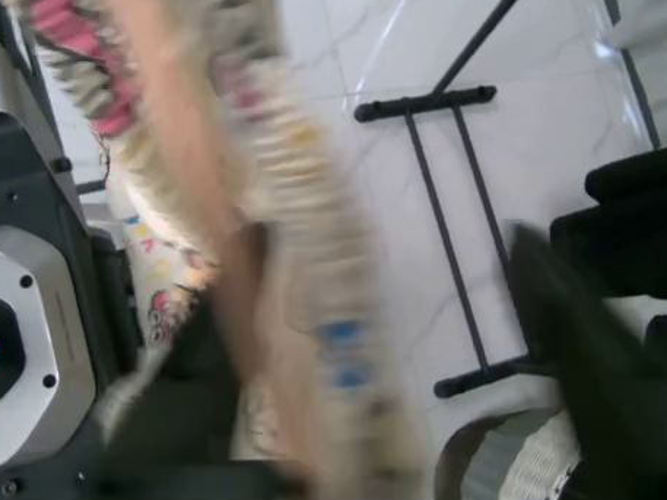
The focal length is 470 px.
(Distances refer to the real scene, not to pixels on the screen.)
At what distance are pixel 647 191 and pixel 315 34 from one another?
0.888m

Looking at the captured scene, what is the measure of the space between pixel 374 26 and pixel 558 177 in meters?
0.659

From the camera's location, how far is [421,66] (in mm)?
1271

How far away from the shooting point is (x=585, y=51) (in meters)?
1.385

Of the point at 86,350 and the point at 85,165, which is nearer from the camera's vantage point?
the point at 86,350

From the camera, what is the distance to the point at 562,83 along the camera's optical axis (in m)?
1.351

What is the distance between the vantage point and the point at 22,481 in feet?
0.955

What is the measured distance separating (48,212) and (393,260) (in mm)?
918

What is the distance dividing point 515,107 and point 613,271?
0.769 metres

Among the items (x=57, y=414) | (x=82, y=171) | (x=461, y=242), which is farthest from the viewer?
(x=461, y=242)

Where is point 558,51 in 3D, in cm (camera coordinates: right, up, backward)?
(67.6, 59.6, -136.8)

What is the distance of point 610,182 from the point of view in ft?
2.639

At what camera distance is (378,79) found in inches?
48.80

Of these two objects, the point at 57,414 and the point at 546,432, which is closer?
the point at 57,414

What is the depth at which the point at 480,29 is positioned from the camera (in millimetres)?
939

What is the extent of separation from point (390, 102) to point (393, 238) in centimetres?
35.0

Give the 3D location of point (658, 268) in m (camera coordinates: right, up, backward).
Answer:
(0.430, -0.025, -0.596)

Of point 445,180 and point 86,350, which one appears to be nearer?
point 86,350

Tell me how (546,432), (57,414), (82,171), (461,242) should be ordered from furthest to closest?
1. (461,242)
2. (82,171)
3. (546,432)
4. (57,414)

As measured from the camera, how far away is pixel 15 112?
0.292m

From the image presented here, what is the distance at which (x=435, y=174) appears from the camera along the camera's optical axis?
1222 mm

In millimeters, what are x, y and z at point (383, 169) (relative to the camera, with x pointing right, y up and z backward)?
(129, 205, -1197)

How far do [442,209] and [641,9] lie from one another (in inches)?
32.57
